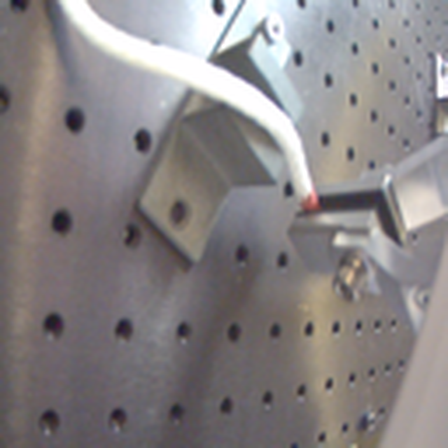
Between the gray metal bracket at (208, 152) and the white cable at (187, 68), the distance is 3.8 cm.
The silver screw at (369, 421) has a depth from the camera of 22.8 cm.
